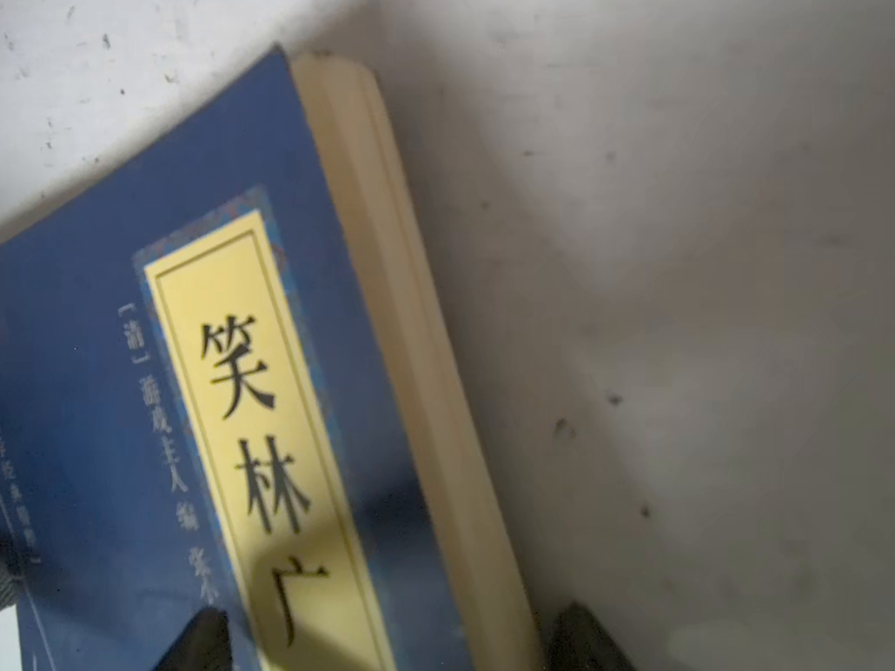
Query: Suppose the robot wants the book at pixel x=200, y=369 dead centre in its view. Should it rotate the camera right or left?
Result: left
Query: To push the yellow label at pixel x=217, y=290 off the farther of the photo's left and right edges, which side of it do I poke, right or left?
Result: left
